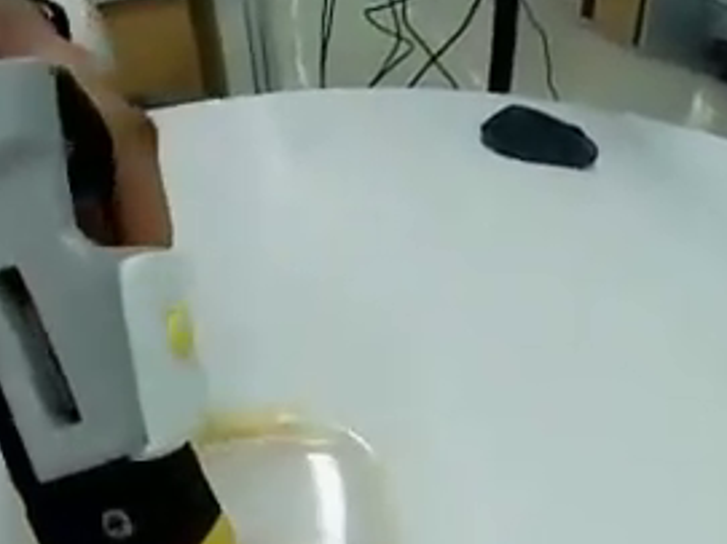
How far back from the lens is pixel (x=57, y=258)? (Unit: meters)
0.077 m.
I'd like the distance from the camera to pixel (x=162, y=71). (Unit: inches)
66.8 in.
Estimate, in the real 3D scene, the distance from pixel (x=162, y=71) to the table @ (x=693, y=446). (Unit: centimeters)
181.3 cm.
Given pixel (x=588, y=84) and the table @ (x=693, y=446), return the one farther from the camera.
Pixel (x=588, y=84).
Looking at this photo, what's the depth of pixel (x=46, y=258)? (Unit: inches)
3.0 in.
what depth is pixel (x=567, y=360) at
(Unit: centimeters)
29.4 cm.
